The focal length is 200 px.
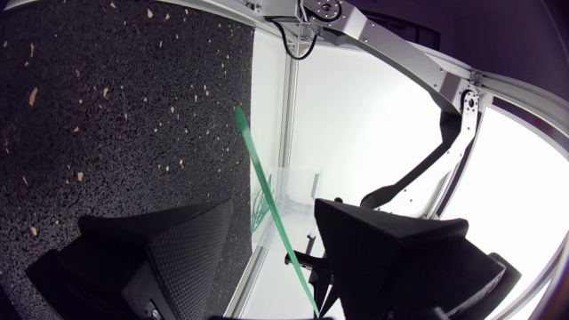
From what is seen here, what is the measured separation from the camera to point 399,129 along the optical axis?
2.195 ft

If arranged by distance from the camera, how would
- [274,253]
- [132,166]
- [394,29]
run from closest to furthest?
[132,166]
[274,253]
[394,29]

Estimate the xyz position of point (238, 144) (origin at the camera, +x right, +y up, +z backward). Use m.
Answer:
(-0.065, 0.010, -0.346)

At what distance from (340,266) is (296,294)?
25.24 inches

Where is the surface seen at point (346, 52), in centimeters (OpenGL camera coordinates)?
(24.2, 33.6, -61.2)

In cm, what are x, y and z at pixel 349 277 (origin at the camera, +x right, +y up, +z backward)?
(3.1, -5.4, -6.9)

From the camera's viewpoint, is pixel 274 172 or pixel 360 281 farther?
pixel 274 172

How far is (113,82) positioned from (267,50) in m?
0.388

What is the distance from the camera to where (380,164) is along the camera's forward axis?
75.0 centimetres

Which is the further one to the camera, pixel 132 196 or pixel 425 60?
pixel 425 60

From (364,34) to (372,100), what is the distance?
472mm

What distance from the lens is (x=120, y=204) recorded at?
4.69 inches

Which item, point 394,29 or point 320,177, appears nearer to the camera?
point 320,177

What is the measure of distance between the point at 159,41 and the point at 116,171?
0.109 m

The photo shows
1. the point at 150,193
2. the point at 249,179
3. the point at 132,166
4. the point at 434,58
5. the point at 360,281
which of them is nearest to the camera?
the point at 360,281

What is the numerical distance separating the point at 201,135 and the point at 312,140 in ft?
1.971

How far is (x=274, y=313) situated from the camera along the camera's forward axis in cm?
48.4

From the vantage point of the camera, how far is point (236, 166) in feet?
1.142

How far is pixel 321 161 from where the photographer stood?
81.0 centimetres

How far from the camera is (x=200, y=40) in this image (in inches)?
7.14

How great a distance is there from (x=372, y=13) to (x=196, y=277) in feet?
8.649

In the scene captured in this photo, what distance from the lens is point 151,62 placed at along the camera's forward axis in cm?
12.9

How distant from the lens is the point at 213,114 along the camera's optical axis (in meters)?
0.246
